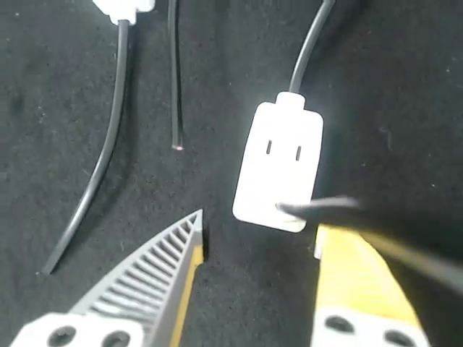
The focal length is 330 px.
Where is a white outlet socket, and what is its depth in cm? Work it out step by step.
Location: (278, 163)
Endpoints: (267, 226), (295, 94)
Apparent size = √((295 - 267)² + (226 - 94)²) = 135 px
Actual size ≈ 5.4 cm
Distance = focal length × actual size / apparent size = 330 × 5.4 / 135 = 13.2 cm
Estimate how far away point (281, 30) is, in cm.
15.5
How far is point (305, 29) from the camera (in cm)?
15.3
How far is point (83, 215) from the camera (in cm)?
15.7
